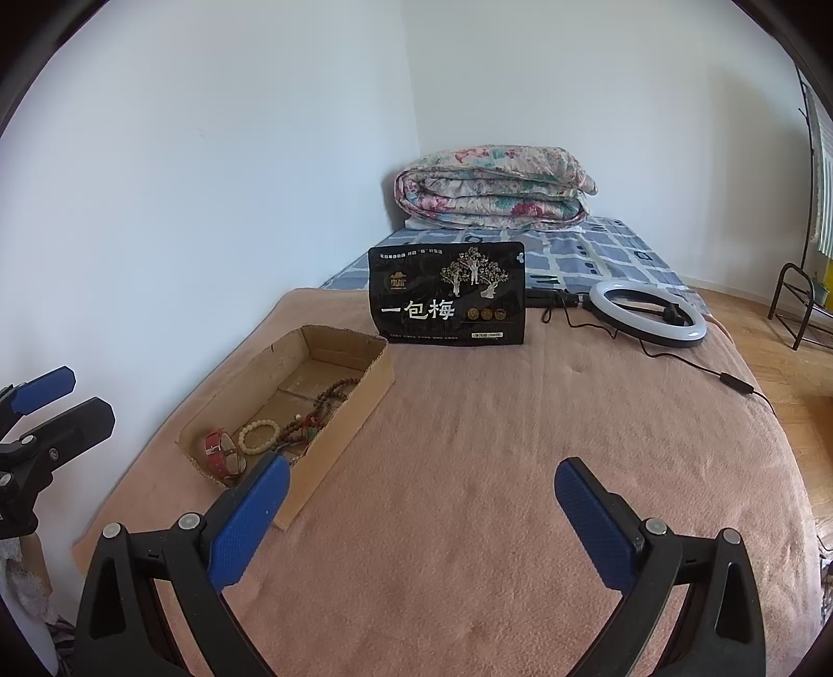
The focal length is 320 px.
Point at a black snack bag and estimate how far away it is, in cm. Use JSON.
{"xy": [446, 295], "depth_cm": 46.9}
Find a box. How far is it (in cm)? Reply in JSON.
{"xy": [281, 384], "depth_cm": 44.2}
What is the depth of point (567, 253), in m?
0.837
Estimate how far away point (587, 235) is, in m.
1.008
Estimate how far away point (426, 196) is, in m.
1.078
